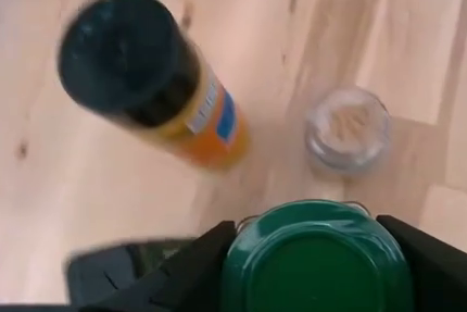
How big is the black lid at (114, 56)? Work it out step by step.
Real size ≈ 4.3 cm
Endpoints: (71, 95), (166, 9)
Size in pixels = √((166 − 71)² + (95 − 9)²) = 128 px
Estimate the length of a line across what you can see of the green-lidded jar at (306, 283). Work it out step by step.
Real size ≈ 4.2 cm
Endpoints: (223, 283), (411, 283)
Size in pixels = 411 − 223 = 188 px
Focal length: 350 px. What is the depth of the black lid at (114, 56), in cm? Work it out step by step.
Depth = focal length × real size ÷ size in pixels = 350 × 4.3 ÷ 128 = 11.8 cm
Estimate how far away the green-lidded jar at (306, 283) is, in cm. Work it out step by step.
Depth = focal length × real size ÷ size in pixels = 350 × 4.2 ÷ 188 = 7.8 cm
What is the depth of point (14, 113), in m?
0.247
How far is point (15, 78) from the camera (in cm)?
25.1
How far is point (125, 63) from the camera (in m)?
0.117
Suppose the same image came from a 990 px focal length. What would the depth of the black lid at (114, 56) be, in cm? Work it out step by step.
Depth = focal length × real size ÷ size in pixels = 990 × 4.3 ÷ 128 = 33.3 cm
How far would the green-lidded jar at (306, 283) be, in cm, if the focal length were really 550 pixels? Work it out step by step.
Depth = focal length × real size ÷ size in pixels = 550 × 4.2 ÷ 188 = 12.3 cm
